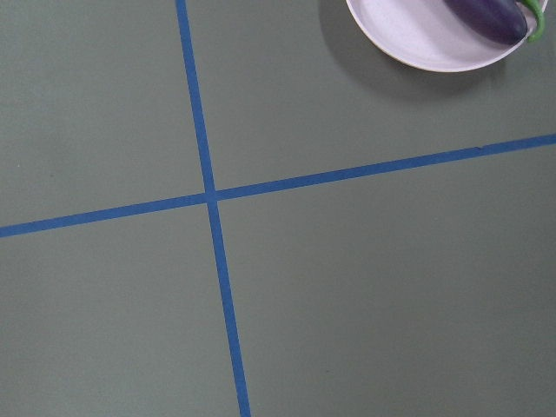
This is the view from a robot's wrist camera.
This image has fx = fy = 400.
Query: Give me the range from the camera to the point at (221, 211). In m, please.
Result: It's roughly 0.396 m from the lens.
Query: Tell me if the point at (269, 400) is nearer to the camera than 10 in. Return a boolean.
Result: false
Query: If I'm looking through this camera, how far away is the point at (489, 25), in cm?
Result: Depth: 36.5 cm.
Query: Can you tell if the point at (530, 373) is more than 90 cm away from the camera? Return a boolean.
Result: false
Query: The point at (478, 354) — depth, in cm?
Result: 38.7 cm or so.
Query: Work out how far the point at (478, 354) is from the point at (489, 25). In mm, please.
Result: 307 mm
